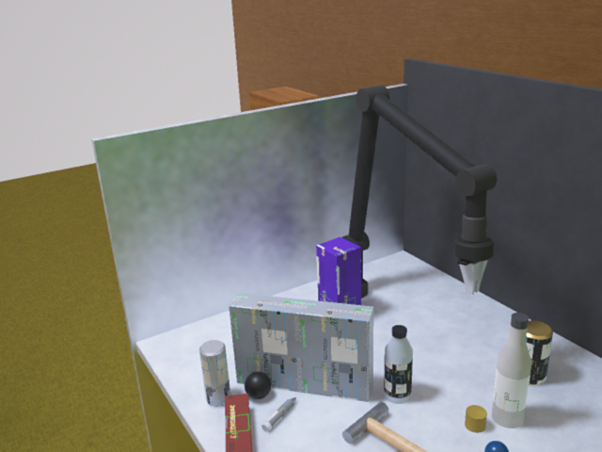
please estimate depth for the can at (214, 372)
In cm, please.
about 120 cm
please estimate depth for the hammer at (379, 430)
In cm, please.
about 113 cm
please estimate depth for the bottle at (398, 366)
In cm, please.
about 119 cm
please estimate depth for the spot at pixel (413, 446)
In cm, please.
about 108 cm
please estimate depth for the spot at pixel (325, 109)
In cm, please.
about 153 cm
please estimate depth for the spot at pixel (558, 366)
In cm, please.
about 131 cm
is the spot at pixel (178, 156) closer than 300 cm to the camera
yes
